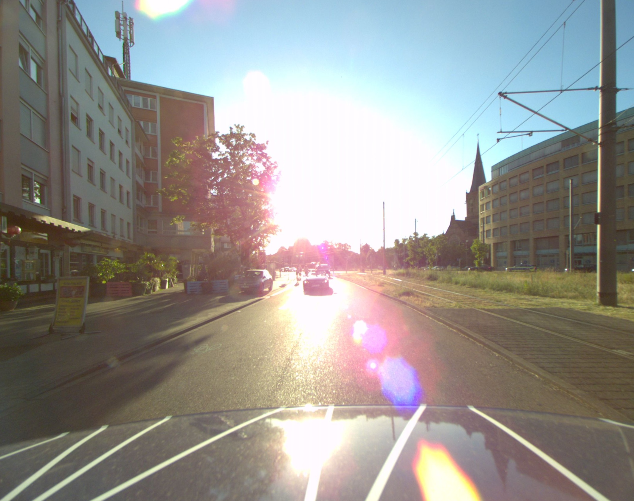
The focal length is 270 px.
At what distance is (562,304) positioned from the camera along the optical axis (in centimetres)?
990

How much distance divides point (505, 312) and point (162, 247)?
112 ft

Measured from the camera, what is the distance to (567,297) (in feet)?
36.1

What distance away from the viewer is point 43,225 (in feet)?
40.3

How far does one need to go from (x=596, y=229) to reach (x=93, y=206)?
27.1 m

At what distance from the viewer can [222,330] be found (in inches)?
303

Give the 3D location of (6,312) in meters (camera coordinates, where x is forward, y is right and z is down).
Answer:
(10.64, -11.51, 2.34)

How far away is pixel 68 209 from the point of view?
16.2m

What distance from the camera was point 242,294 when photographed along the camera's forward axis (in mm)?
17280

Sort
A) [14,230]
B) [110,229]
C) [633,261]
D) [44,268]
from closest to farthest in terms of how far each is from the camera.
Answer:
[14,230] < [44,268] < [110,229] < [633,261]

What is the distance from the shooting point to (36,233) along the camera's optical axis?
13573mm

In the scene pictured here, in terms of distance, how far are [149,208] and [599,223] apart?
124 ft

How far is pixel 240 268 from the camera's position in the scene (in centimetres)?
2232

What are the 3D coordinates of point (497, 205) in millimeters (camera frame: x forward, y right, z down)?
(63678, 43457, -10702)

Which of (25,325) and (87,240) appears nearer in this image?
(25,325)

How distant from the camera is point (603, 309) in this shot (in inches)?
316

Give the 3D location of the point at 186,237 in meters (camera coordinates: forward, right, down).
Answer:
(33.54, -15.46, -1.42)

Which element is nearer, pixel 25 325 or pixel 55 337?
pixel 55 337

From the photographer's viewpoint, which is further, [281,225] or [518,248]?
[518,248]

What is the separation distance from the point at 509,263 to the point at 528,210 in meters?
11.9

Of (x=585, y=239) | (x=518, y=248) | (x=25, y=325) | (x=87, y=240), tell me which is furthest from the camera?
(x=518, y=248)

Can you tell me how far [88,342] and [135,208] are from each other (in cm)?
2605

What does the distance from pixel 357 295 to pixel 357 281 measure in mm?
11025
